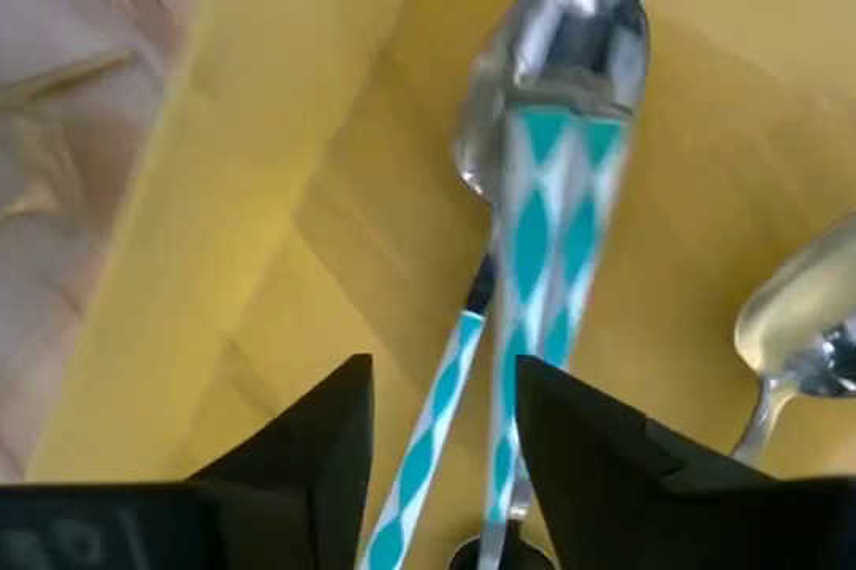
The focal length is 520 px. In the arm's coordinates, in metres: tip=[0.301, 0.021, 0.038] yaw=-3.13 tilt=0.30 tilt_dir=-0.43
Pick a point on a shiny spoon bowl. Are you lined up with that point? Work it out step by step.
Shiny spoon bowl: pixel (820, 309)
Going straight down, the gripper lands at: (474, 322)
Offset right in the picture ≈ 0.080 m
Offset up in the picture ≈ 0.011 m
Picture right, in the arm's axes = (cos(yaw), sin(yaw)) = (cos(-3.13), sin(-3.13)) = (-1.000, -0.012)
Picture up, in the arm's axes = (-sin(yaw), cos(yaw)) = (0.012, -1.000)
Move = offset right × picture right + offset up × picture up = 0.080 × (-1.000, -0.012) + 0.011 × (0.012, -1.000) = (-0.080, -0.012) m
Target = tip + move = (0.301, 0.021) + (-0.080, -0.012) = (0.221, 0.009) m
Length of the move = √((-0.080)² + (-0.012)²) = 0.081 m
Lined up (within 0.02 m)? 0.081 ≥ 0.02, so no
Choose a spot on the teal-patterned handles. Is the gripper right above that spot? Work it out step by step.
Teal-patterned handles: pixel (538, 254)
Going straight down, the gripper lands at: (474, 322)
Offset right in the picture ≈ 0.016 m
Offset up in the picture ≈ 0.021 m
Picture right, in the arm's axes = (cos(yaw), sin(yaw)) = (cos(-3.13), sin(-3.13)) = (-1.000, -0.012)
Picture up, in the arm's axes = (-sin(yaw), cos(yaw)) = (0.012, -1.000)
Move = offset right × picture right + offset up × picture up = 0.016 × (-1.000, -0.012) + 0.021 × (0.012, -1.000) = (-0.016, -0.021) m
Target = tip + move = (0.301, 0.021) + (-0.016, -0.021) = (0.285, 0.000) m
Length of the move = √((-0.016)² + (-0.021)²) = 0.026 m
Lined up (within 0.02 m)? 0.026 ≥ 0.02, so no
